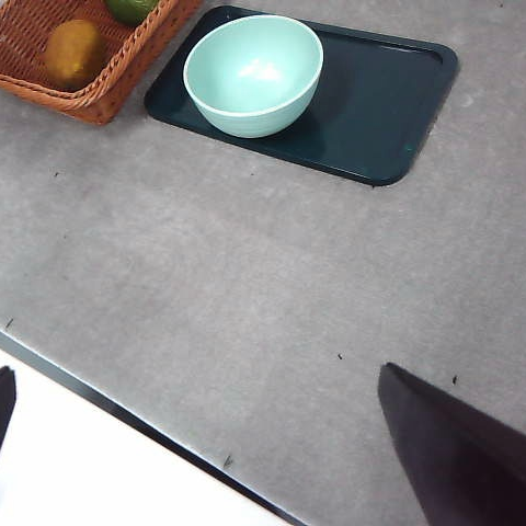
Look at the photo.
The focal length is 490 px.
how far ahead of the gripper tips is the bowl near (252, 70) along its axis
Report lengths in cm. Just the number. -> 40.2
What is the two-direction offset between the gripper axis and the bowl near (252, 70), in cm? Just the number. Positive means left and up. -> (-5.3, 7.1)
